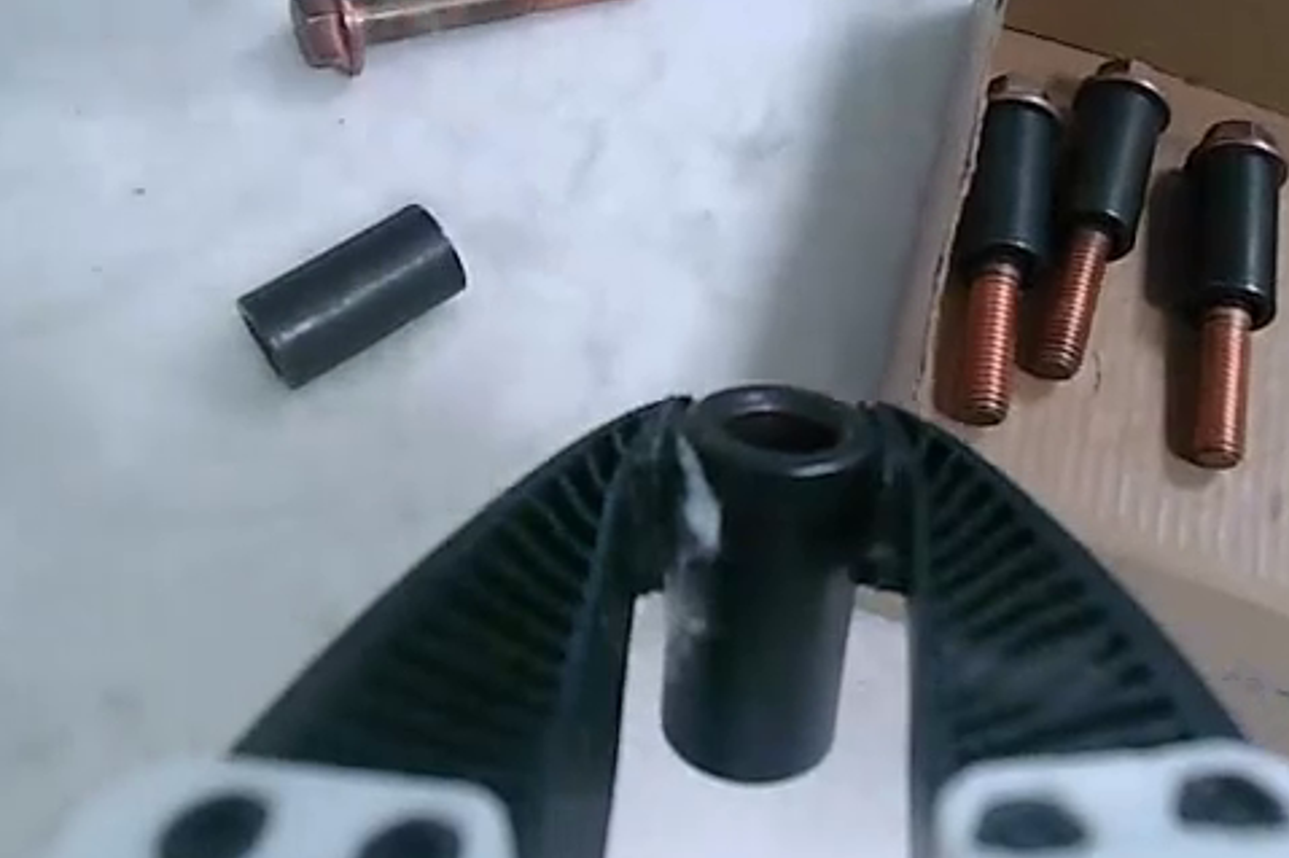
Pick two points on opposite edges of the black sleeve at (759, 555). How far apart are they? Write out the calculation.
Real span: about 4.1 cm
Edges: (703, 771), (802, 391)
Span in pixels = sqrt((802 - 703)^2 + (771 - 391)^2) = 393 px
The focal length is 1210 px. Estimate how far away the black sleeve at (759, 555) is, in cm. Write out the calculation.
Distance from the camera = focal length * real span / span in pixels = 1210 * 4.1 / 393 = 12.6 cm
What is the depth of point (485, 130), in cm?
23.9
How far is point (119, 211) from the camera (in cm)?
21.6
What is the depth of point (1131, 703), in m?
0.09
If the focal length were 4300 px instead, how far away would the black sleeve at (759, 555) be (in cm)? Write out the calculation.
Distance from the camera = focal length * real span / span in pixels = 4300 * 4.1 / 393 = 44.9 cm
